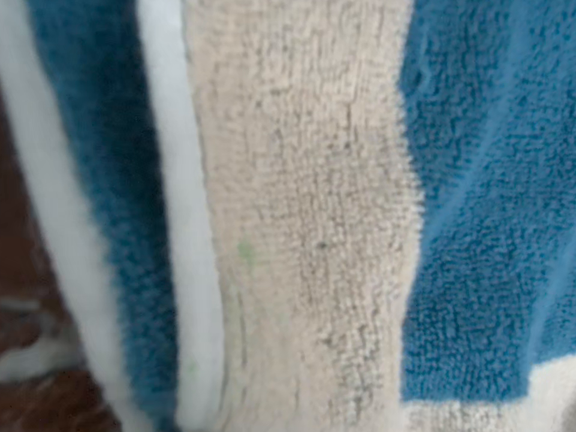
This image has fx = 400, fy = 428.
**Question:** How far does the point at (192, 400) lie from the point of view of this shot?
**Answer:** Somewhere near 0.080 metres.

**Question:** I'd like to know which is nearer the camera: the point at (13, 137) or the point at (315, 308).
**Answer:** Should be the point at (13, 137).

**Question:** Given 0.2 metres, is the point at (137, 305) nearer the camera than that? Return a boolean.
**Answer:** true

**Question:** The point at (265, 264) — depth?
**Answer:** 0.080 metres from the camera.

